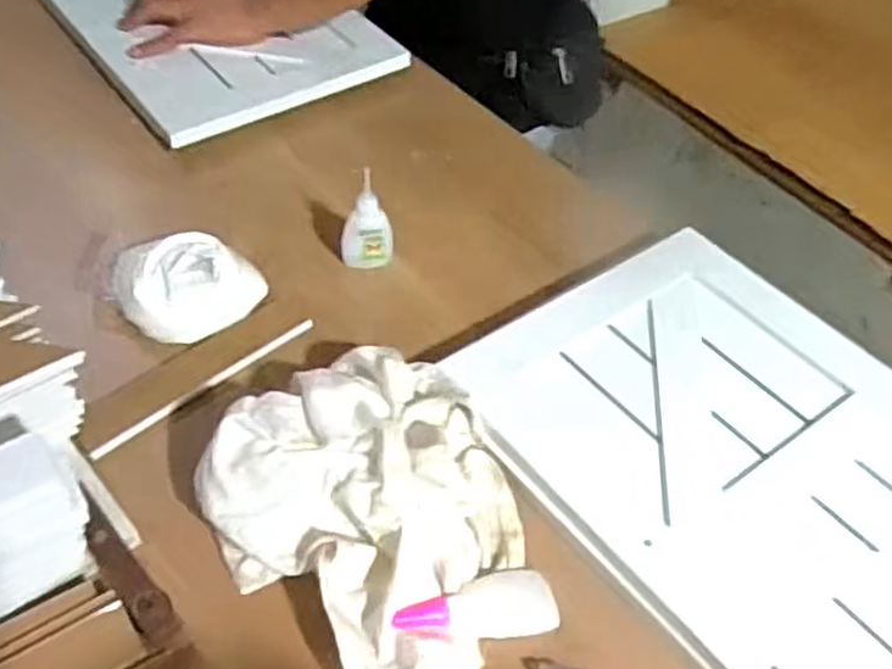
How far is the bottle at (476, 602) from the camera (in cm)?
49.2
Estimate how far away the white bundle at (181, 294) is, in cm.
64.0
